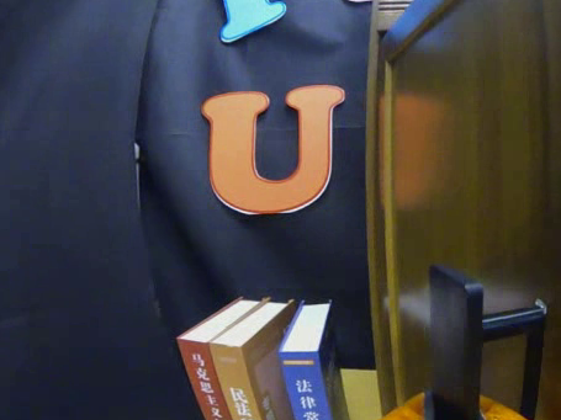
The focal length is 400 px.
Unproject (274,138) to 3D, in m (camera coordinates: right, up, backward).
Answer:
(-0.019, 0.167, -0.825)

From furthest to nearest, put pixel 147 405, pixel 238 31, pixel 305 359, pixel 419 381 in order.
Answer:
1. pixel 238 31
2. pixel 147 405
3. pixel 305 359
4. pixel 419 381

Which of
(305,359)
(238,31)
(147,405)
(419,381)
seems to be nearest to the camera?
(419,381)

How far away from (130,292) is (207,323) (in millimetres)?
425

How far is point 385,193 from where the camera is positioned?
1.047 feet

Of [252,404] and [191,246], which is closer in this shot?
[252,404]

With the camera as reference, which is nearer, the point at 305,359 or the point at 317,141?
the point at 305,359

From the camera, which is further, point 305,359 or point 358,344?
point 358,344

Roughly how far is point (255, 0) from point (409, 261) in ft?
2.70

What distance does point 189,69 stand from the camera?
2.828 feet

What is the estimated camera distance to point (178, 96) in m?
0.87

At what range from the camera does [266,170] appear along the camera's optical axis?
832 millimetres

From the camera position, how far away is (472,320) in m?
0.09

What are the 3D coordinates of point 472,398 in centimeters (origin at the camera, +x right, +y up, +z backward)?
(5.1, -6.4, -9.4)

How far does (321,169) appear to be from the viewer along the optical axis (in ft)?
2.61

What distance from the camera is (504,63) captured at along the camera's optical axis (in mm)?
142

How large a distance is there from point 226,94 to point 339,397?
0.70 metres

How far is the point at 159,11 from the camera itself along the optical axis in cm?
86.4

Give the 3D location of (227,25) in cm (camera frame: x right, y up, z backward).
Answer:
(-17.0, 47.4, -84.1)

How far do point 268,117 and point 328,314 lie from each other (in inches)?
20.88

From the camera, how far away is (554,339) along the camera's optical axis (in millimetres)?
112

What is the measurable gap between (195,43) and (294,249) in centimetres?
58.5

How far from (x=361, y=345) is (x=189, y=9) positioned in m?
0.98
